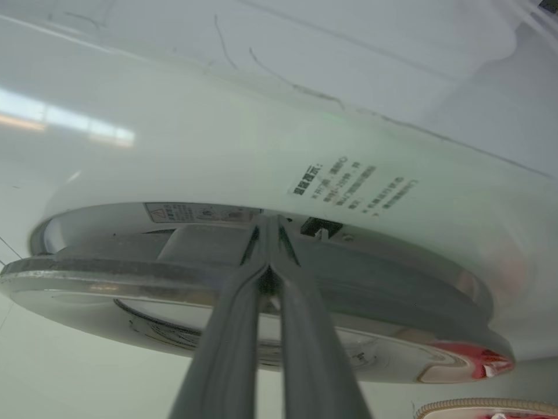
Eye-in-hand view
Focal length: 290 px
Question: From the camera's point of view, is the surface at (427, 247) more than 0.094 m away?
[a] No
[b] Yes
Answer: b

Question: Farther one, the surface at (176, 84) or the surface at (322, 188)?
[a] the surface at (176, 84)
[b] the surface at (322, 188)
Answer: b

Question: Is it the surface at (435, 241) or the surface at (64, 71) that's closer to the camera?
[a] the surface at (435, 241)
[b] the surface at (64, 71)
Answer: b

Question: Of the surface at (71, 39) and the surface at (483, 209), which sits deeper in the scene?
[a] the surface at (71, 39)
[b] the surface at (483, 209)
Answer: b

